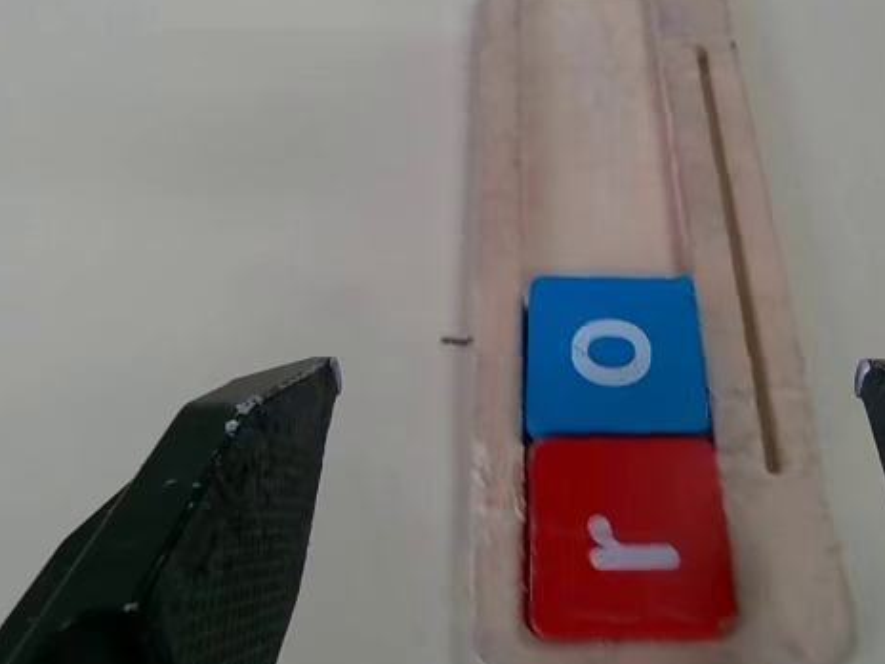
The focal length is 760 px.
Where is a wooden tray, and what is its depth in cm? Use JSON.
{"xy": [615, 149], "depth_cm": 15.8}
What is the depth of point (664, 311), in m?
0.137
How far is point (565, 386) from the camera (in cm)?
12.9
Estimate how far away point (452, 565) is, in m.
0.118
